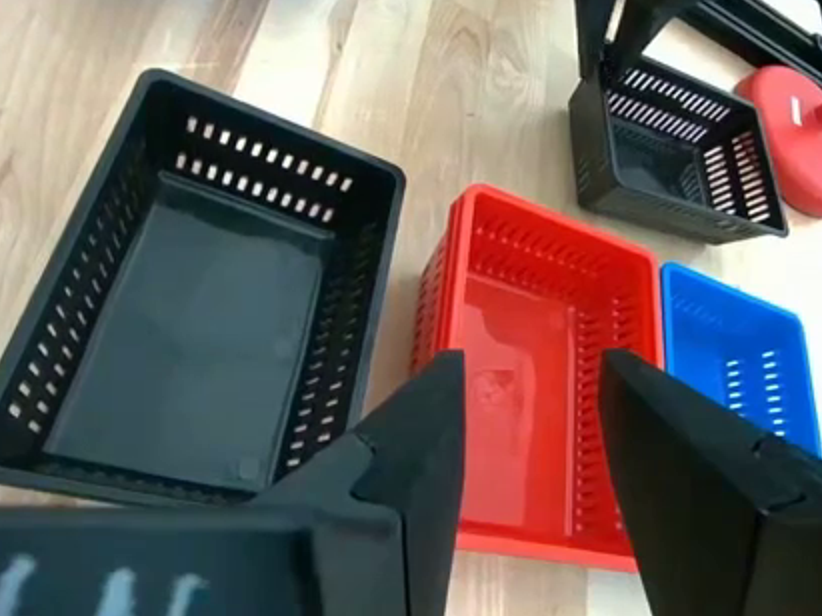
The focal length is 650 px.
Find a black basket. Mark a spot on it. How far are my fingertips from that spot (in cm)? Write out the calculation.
Where the fingertips would meet: pixel (533, 372), depth: about 10.9 cm
Black basket: pixel (179, 381), depth: about 25.9 cm
Forward = object depth - fingertip depth = 25.9 - 10.9 = 15.0 cm
Right of the fingertips: about -12.7 cm
Down from the fingertips: about 2.9 cm
Total distance = sqrt(forward^2 + right^2 + down^2) = sqrt(15.0^2 + (-12.7)^2 + 2.9^2) = 19.9 cm
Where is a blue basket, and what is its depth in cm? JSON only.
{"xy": [735, 339], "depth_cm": 39.9}
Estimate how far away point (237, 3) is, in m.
0.351
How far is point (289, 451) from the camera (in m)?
0.262
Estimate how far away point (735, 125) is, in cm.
48.4
